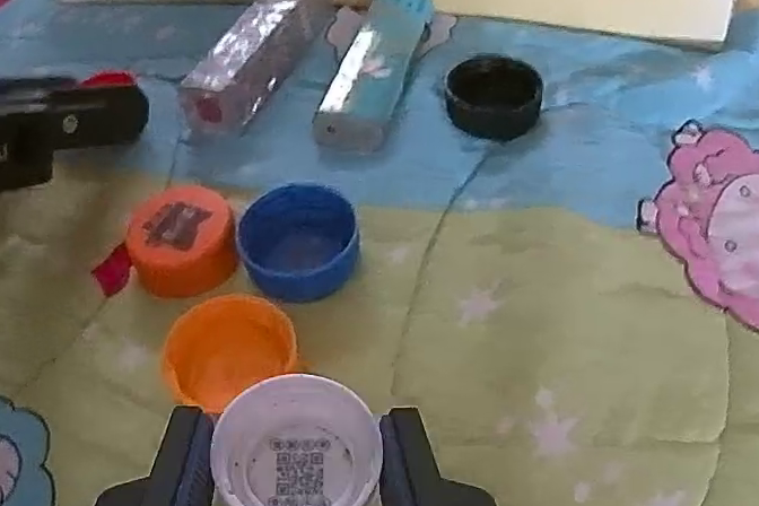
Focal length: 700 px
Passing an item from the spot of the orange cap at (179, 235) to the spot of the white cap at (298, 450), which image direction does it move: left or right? Right
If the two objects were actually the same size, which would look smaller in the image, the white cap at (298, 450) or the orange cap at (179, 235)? The orange cap
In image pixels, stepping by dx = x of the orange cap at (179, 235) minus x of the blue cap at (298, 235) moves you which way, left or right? Left
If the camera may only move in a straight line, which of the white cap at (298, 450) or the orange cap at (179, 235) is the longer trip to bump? The orange cap
